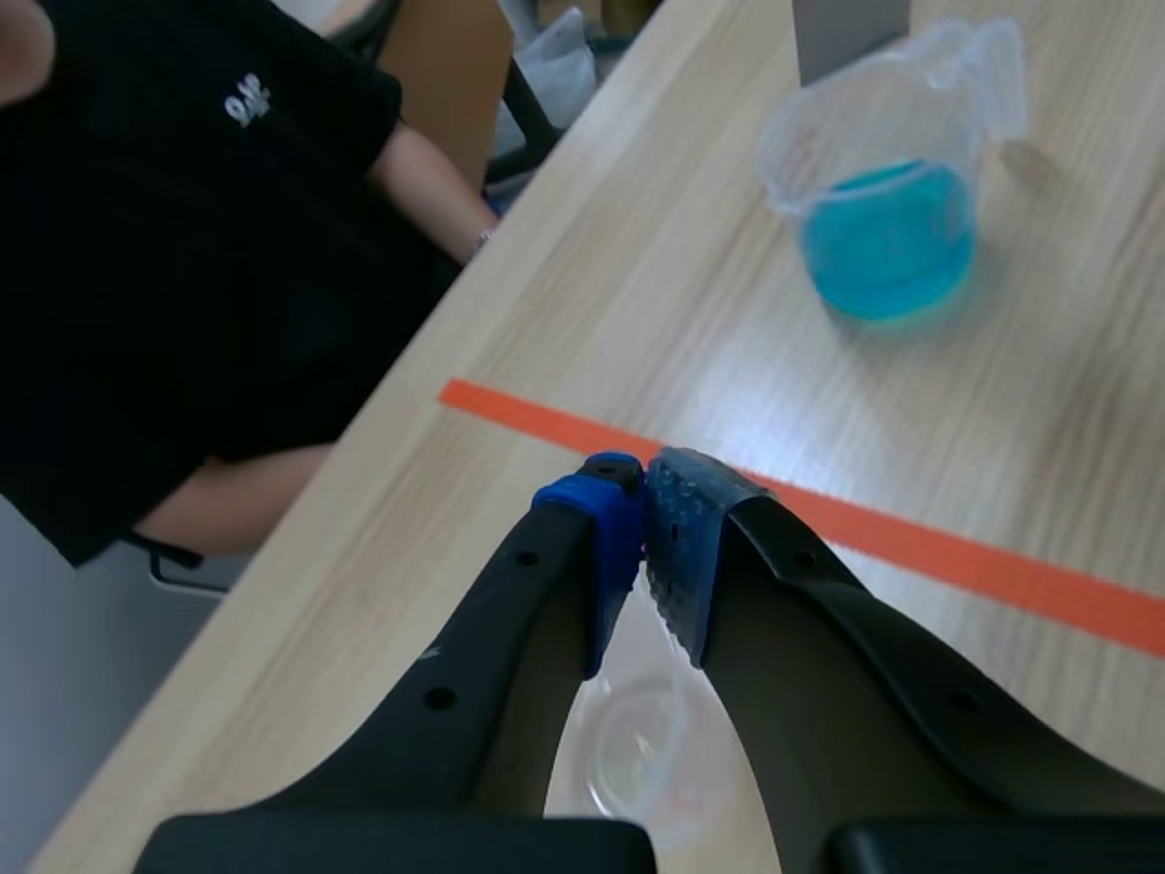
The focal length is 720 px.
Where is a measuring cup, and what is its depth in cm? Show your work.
Position in the image: (871, 153)
Edge pixels: (867, 59), (969, 267)
Size in the image = √((969 − 867)² + (267 − 59)²) = 232 px
Physical size ≈ 10.4 cm
Depth = focal length × physical size ÷ size in the image = 720 × 10.4 ÷ 232 = 32.3 cm
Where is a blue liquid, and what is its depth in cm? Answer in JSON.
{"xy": [887, 250], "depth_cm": 30.1}
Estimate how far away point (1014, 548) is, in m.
0.265
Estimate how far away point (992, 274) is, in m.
0.331
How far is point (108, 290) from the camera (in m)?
0.533
